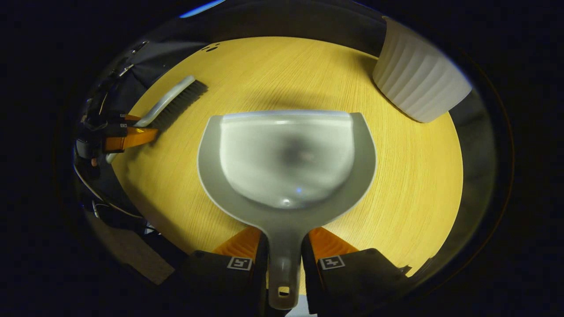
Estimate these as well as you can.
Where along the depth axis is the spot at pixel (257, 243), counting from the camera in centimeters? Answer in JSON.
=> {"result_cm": 9.4}
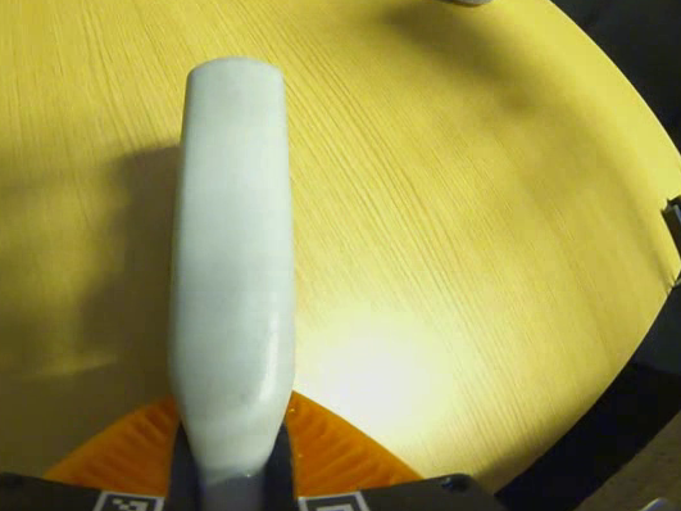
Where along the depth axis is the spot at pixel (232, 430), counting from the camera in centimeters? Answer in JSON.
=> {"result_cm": 9.8}
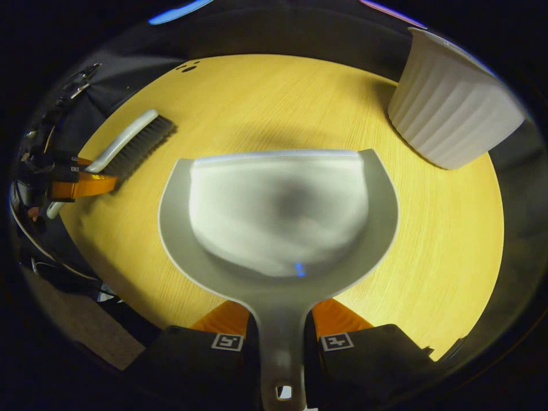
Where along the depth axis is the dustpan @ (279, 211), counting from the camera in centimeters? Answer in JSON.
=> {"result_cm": 16.9}
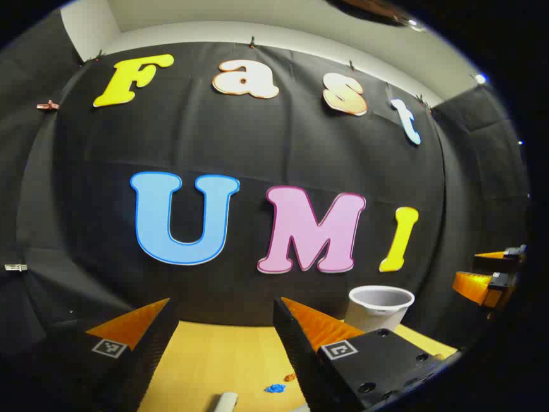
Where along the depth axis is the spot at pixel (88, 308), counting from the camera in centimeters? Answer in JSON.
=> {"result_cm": 40.4}
